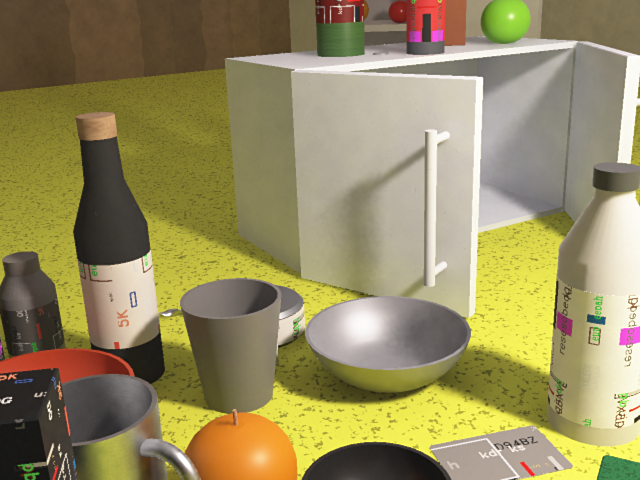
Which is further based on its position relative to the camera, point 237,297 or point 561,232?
point 561,232

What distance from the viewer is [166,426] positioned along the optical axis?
574 millimetres

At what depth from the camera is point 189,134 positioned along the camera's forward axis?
1.737 metres

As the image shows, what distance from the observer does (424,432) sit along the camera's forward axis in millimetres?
553

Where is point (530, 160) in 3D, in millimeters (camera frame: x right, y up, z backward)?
(312, 118, -1089)

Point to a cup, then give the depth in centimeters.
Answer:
[235,341], 55.6 centimeters

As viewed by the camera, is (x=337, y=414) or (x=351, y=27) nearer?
(x=337, y=414)

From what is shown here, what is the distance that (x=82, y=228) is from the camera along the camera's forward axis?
23.14 inches

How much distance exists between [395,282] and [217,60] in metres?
2.538

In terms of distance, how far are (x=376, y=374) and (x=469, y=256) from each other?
197mm

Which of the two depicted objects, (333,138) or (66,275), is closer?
(333,138)

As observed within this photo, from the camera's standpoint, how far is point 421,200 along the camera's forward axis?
72.3cm

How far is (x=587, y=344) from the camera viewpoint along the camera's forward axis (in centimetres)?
50.8

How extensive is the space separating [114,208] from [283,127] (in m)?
0.293

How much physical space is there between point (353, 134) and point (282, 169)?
13.4 centimetres

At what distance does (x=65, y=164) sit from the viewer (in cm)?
148.0

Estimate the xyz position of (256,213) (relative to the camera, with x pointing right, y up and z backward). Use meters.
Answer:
(-0.082, 0.034, -0.946)

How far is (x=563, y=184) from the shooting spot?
1043mm
